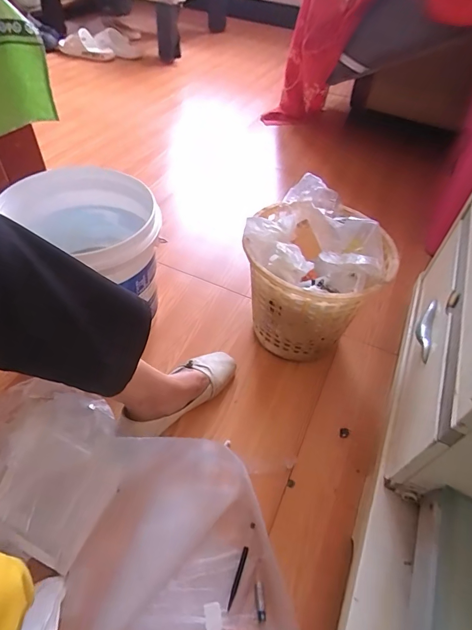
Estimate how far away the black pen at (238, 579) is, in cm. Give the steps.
Edges: (246, 546), (228, 612)
True span across the line of sight ~ 9.4 cm
Apparent span = sqrt((246 - 228)**2 + (612 - 546)**2) = 68 px
Focal length ~ 380 px
Distance = focal length * true span / apparent span = 380 * 9.4 / 68 = 52.5 cm
